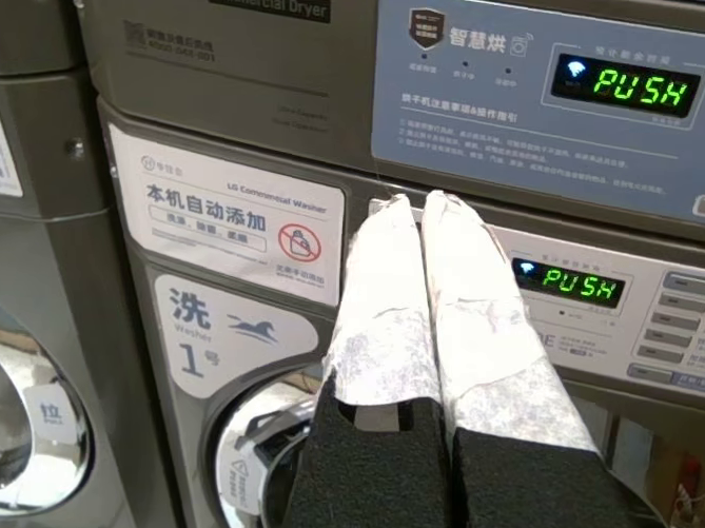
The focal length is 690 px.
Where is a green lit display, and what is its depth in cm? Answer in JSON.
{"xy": [640, 86], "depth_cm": 34.7}
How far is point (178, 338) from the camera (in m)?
0.603
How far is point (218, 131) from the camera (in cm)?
44.8
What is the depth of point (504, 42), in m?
0.350
